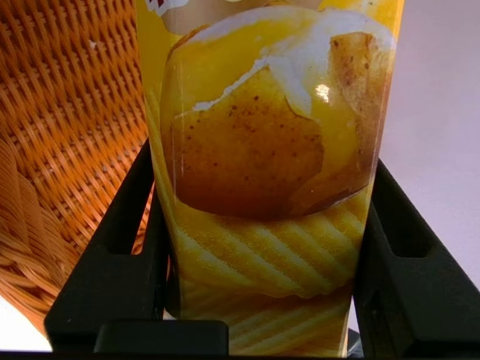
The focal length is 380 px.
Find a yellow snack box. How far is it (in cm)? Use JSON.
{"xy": [268, 13], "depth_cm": 6.6}
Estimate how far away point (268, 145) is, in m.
0.075
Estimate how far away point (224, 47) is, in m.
0.068
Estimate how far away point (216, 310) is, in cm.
9.3
